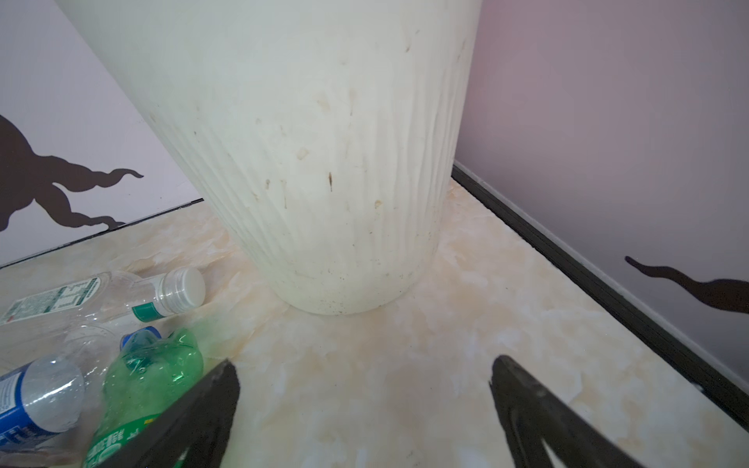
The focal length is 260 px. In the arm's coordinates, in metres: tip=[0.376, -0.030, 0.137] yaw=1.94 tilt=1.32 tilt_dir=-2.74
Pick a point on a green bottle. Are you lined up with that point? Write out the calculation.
Green bottle: pixel (154, 371)
Spot straight below the gripper: (387, 452)
Offset right in the image: about -0.162 m
Offset up in the image: about 0.040 m
Image right, in the arm's axes = (cos(yaw), sin(yaw)) = (cos(1.94), sin(1.94)) = (-0.361, 0.933)
Image up, in the arm's axes = (-sin(yaw), cos(yaw)) = (-0.933, -0.361)
Move = offset right * image right + offset up * image up = -0.162 * (-0.361, 0.933) + 0.040 * (-0.933, -0.361) = (0.021, -0.166) m
Goal = tip + move = (0.376, -0.030) + (0.021, -0.166) = (0.397, -0.196) m
Length of the move = sqrt(0.021^2 + (-0.166)^2) = 0.167 m
Lined up (within 0.02 m)? 0.167 >= 0.02, so no
